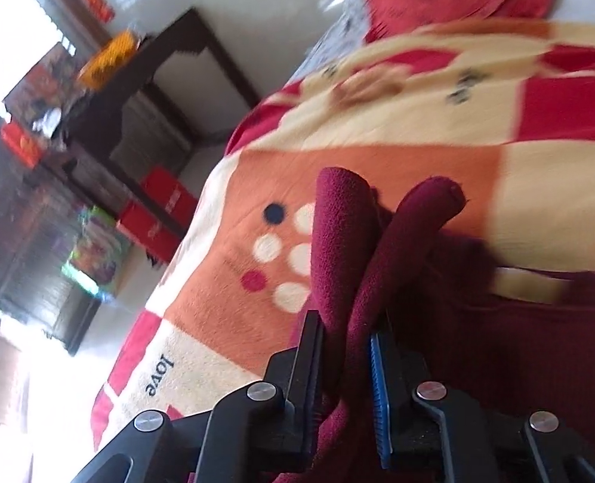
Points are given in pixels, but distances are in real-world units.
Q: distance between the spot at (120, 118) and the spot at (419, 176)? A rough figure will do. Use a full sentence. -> From the spot at (120, 118) to the spot at (419, 176) it is 1.4 meters.
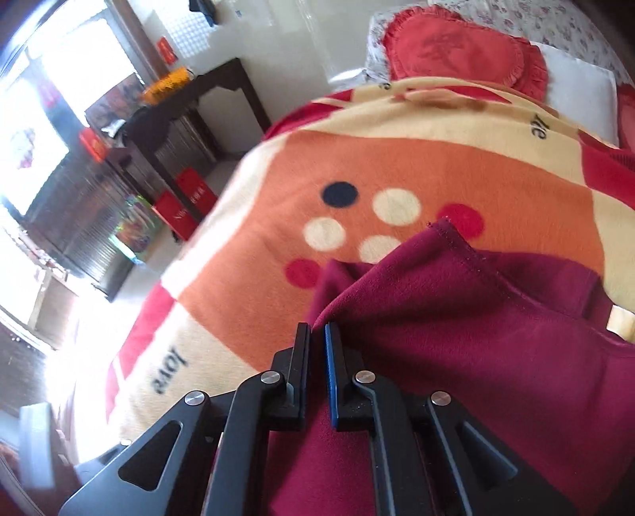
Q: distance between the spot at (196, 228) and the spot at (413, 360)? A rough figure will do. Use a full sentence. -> From the spot at (196, 228) to the spot at (413, 360) it is 1.5 meters.
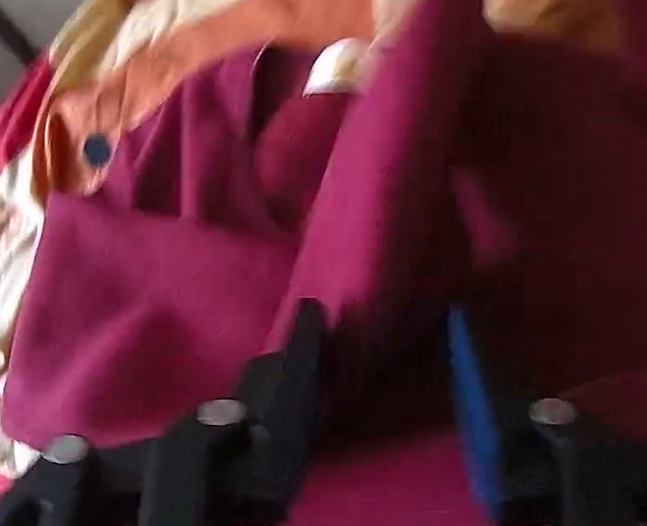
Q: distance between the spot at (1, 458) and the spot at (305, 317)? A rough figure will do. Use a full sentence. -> From the spot at (1, 458) to the spot at (305, 317) it is 0.3 meters.
